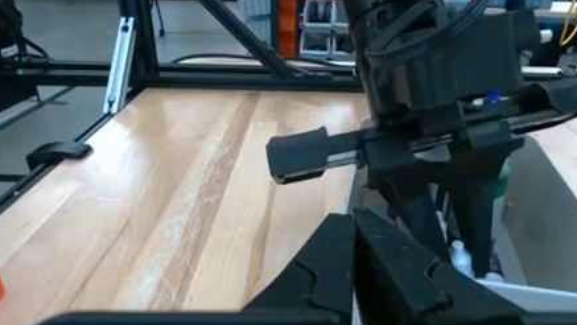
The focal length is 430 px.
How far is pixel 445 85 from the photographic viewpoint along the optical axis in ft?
0.60

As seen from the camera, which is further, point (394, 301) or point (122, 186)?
point (122, 186)

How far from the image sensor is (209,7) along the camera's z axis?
24.29 inches

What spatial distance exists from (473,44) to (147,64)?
57.8 centimetres

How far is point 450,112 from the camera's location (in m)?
0.22

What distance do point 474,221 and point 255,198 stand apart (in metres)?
0.22

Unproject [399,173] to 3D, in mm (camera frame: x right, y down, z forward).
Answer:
(58, 6, 221)

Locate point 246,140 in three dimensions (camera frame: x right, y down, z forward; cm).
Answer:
(-4.9, -2.6, 50.7)

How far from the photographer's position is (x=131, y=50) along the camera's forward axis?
0.62 metres

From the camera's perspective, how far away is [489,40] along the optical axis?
0.17m

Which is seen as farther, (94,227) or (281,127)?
(281,127)

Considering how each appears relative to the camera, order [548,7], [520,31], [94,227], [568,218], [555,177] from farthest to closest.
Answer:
[548,7], [94,227], [555,177], [568,218], [520,31]

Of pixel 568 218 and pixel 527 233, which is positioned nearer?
pixel 568 218

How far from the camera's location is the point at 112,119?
0.56 m

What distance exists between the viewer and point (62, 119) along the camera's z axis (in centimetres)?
264.3

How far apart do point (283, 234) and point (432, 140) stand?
0.17 metres

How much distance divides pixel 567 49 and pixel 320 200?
224.9cm

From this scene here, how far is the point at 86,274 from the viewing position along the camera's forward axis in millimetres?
313

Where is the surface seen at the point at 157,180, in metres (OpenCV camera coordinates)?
(-0.128, 0.017, 0.430)

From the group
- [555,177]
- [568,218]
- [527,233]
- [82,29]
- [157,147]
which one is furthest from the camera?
[82,29]

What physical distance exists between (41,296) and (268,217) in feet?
0.56

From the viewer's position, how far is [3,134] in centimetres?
245.8

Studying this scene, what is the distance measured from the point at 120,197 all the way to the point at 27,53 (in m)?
0.46
